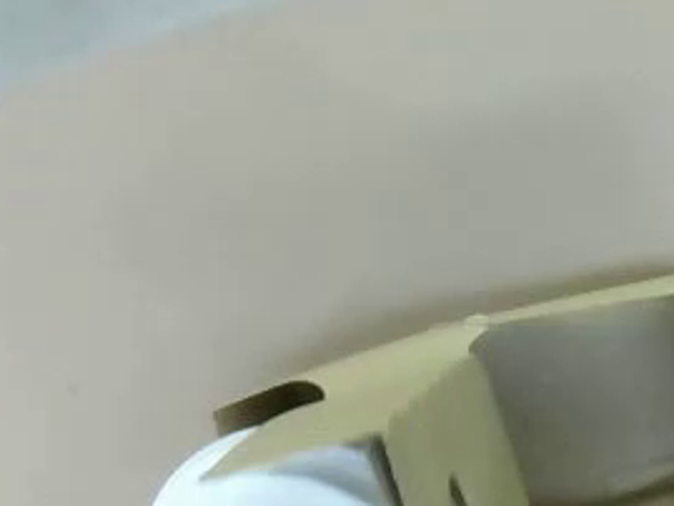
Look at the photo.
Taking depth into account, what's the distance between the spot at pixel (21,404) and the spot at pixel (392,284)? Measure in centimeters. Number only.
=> 19
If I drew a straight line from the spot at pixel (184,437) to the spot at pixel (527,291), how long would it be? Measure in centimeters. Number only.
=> 16
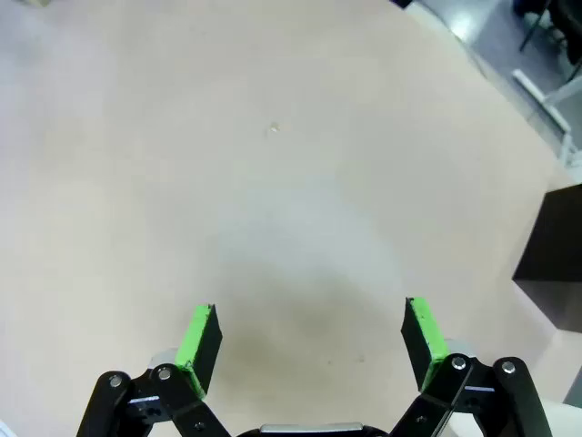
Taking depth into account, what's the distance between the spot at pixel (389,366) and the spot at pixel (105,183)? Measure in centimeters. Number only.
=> 28
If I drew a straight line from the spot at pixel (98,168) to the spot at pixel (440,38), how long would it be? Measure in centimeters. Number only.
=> 35
